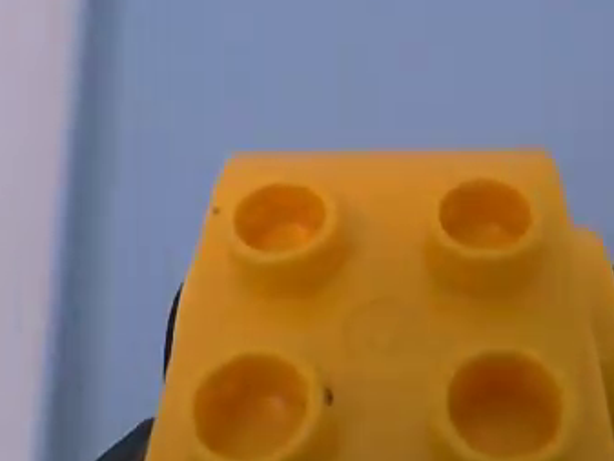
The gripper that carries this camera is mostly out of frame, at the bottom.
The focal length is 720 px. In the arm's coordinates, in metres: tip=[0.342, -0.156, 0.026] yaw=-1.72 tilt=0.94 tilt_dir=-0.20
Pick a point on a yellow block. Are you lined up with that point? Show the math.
Yellow block: pixel (388, 438)
Where the gripper would land, going straight down: (406, 458)
Error right in the image ~ -0.003 m
Error up in the image ~ -0.002 m
Image right, in the arm's axes = (cos(yaw), sin(yaw)) = (cos(-1.72), sin(-1.72)) = (-0.149, -0.989)
Image up, in the arm's axes = (-sin(yaw), cos(yaw)) = (0.989, -0.149)
Move = error right * image right + error up * image up = -0.003 * (-0.149, -0.989) + (-0.002) * (0.989, -0.149) = (-0.002, 0.003) m
New position = tip + move = (0.342, -0.156) + (-0.002, 0.003) = (0.340, -0.153) m
Distance to move = sqrt((-0.002)**2 + 0.003**2) = 0.004 m
Lined up (within 0.02 m)? 0.004 < 0.02, so yes
